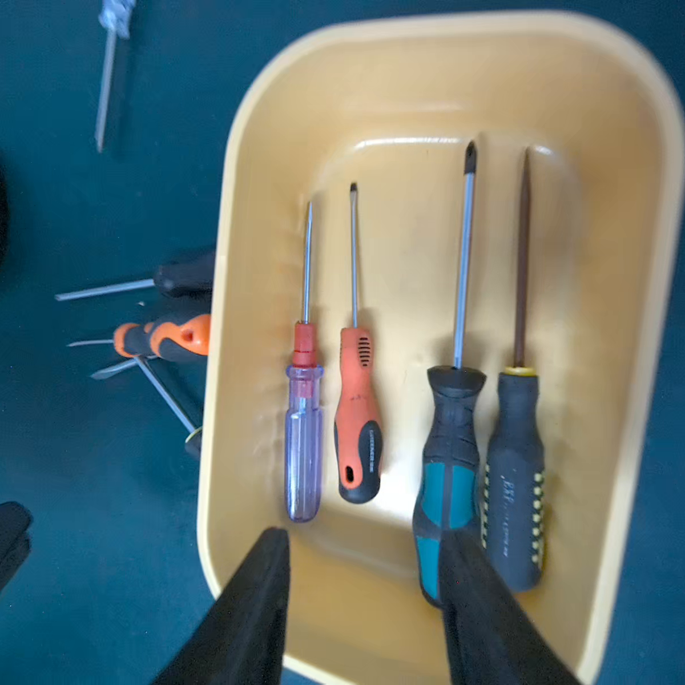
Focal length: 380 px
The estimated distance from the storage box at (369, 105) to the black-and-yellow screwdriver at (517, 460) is 0.173 m.
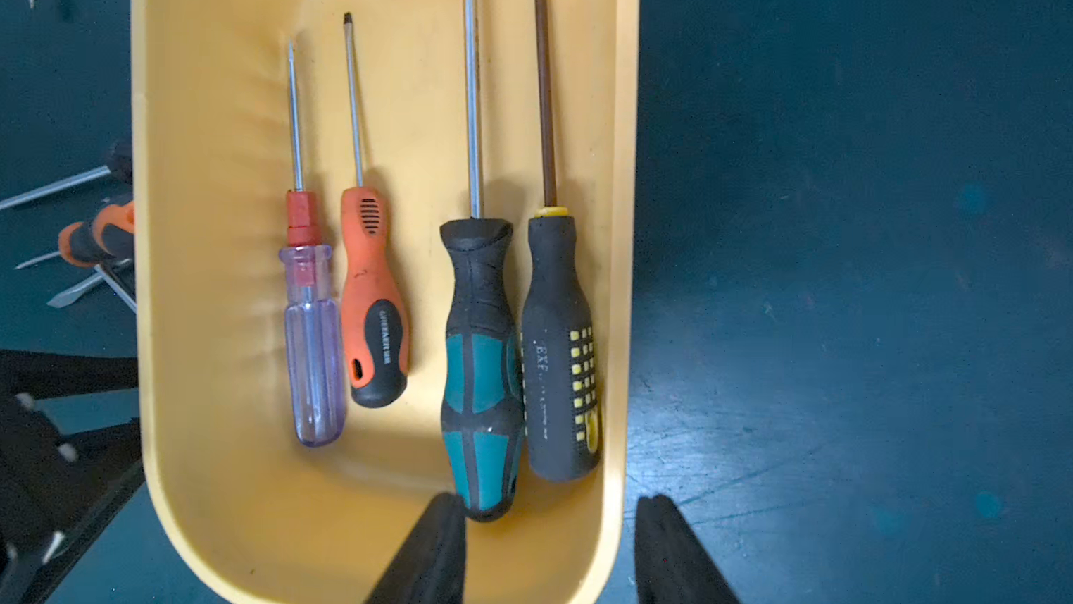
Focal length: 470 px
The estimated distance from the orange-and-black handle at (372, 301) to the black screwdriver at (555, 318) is 0.077 m.
